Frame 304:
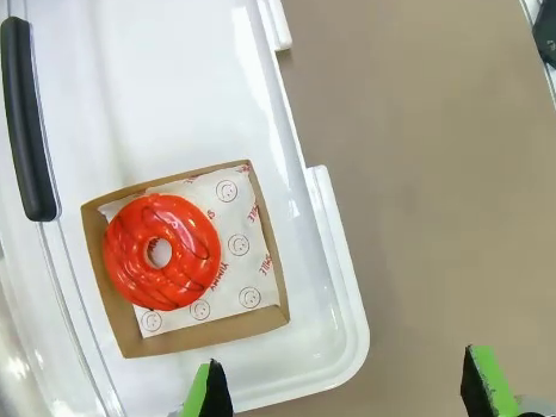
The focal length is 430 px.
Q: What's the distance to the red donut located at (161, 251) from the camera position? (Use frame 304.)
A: 32.7 cm.
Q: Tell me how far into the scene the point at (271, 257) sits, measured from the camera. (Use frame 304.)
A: 34.0 cm.
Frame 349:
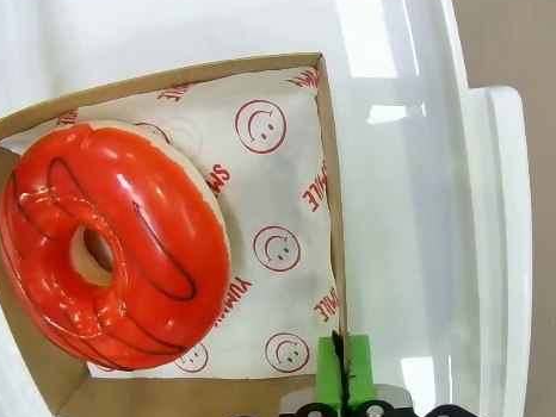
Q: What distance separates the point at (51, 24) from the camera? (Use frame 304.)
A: 34.6 cm.
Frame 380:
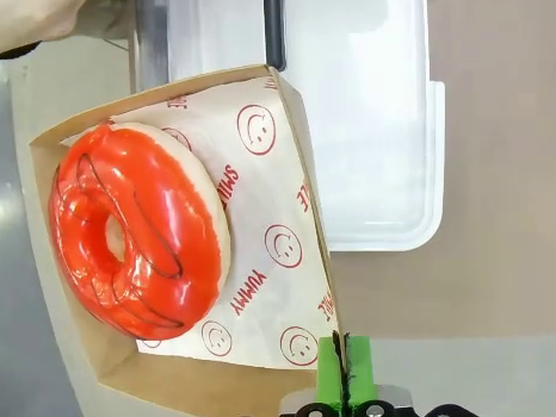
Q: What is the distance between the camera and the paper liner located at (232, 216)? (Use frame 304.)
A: 34.9 cm.
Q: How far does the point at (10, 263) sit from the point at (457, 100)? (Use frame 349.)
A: 16.4 cm.
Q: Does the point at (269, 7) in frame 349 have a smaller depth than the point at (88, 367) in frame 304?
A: Yes.
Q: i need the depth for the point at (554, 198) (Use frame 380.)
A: 43.4 cm.
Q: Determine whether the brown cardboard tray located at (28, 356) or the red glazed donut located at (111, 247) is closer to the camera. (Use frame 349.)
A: The red glazed donut.
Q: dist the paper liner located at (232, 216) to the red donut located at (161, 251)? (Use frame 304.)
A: 6.4 cm.
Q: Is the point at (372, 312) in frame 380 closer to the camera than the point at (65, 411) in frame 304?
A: No.
